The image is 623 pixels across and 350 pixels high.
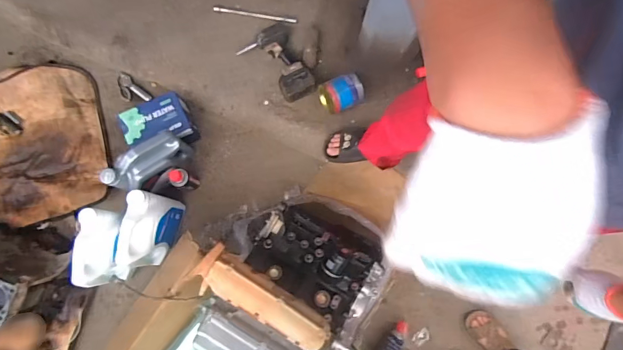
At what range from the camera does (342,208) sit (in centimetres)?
126.3

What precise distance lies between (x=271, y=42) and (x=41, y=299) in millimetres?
1130

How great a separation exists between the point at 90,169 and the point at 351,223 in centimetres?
94.8

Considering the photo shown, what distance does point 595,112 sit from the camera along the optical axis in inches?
6.43

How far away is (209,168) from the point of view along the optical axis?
4.414 feet

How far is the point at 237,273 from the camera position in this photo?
0.877m

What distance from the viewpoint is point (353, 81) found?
1267mm

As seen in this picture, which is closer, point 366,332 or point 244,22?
point 366,332

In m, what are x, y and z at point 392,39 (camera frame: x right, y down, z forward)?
(0.252, -0.422, 1.164)

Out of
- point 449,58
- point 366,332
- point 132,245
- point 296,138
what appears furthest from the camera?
point 296,138

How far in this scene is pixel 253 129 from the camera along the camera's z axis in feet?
4.446

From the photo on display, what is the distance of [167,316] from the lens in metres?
1.076

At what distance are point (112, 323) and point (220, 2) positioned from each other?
3.967ft

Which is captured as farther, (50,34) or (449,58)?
(50,34)

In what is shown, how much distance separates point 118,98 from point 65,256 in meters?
0.590

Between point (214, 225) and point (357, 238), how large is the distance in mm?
514

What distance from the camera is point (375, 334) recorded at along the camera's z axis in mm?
1229

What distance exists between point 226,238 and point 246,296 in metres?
0.478

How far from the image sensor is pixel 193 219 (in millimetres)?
1294

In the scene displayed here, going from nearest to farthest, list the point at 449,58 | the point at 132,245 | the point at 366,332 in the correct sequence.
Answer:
the point at 449,58
the point at 132,245
the point at 366,332

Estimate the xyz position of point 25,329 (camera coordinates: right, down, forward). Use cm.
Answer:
(-91.9, 49.8, 119.9)

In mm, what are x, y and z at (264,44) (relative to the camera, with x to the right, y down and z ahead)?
(-168, -468, 1338)

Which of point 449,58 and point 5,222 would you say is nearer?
point 449,58
